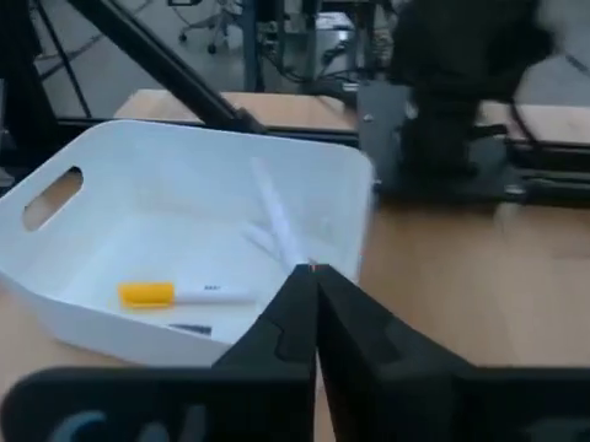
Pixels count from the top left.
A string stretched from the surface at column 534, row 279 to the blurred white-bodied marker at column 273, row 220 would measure 7.5 inches.
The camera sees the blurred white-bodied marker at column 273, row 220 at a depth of 11.8 inches.
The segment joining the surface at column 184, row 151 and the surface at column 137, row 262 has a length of 3.5 inches.
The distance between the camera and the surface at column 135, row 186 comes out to 12.6 inches.
